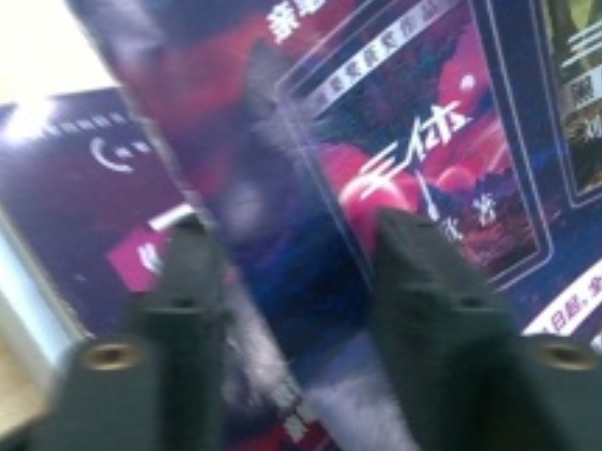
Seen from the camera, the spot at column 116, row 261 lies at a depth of fourteen centimetres.
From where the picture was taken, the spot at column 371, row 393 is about ten centimetres away.
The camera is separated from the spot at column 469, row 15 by nine centimetres.
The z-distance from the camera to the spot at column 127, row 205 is fifteen centimetres.
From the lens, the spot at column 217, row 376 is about eight centimetres away.
